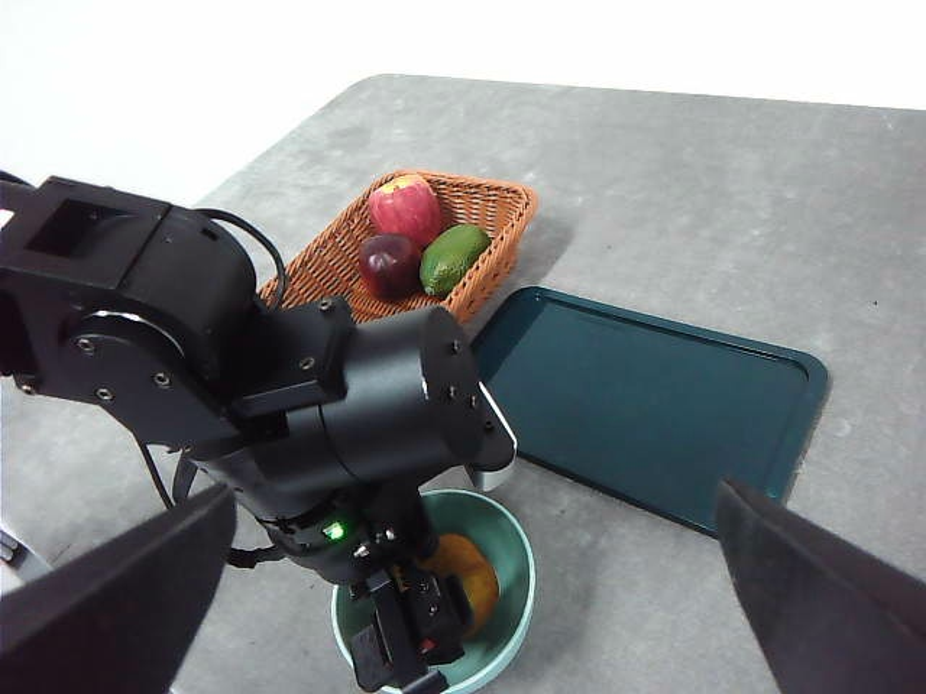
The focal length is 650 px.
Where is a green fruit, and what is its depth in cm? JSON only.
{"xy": [453, 256], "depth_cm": 57.9}
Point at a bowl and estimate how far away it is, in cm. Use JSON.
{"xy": [517, 557], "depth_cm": 38.9}
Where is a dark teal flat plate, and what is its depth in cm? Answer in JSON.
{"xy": [651, 411], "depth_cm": 48.3}
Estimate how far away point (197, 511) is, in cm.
10.9
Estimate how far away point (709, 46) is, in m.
0.75
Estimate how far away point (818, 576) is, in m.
0.09
